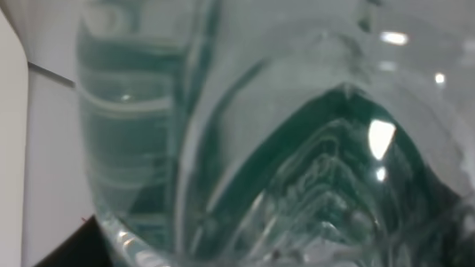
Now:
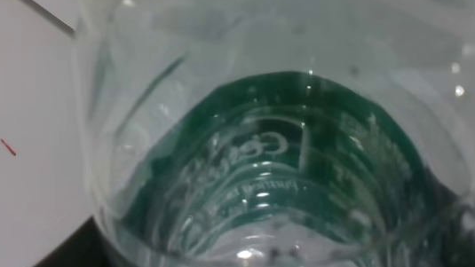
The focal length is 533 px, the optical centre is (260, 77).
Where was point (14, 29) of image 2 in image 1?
[63, 108]
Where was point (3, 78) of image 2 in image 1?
[66, 154]
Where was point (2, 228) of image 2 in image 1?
out of view
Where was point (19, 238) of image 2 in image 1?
out of view
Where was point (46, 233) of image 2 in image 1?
out of view
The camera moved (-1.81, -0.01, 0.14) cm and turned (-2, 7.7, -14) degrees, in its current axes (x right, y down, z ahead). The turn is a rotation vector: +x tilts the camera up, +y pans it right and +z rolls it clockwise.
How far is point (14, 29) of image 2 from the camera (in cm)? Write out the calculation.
Match in image 1: (63, 108)
Lens distortion: small
Without the rotation = (63, 108) rotated by (2, -7.7, 14) degrees = (-22, 30)
Shift in x = -22 − 14 = -36 px
Pixels from centre = -22 − 260 = -282 px
Depth = (focal length × move right − pixels from centre × move ahead) ÷ shift = (533 × (-1.81) − (-282) × 0.14) ÷ (-36) = (-964.73 − (-39.48)) ÷ (-36) = -925.25 ÷ (-36) = 25.7 cm
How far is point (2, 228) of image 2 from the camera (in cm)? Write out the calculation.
Match in image 1: out of view, so can't triangulate
Estimated depth ≈ 29.3 cm
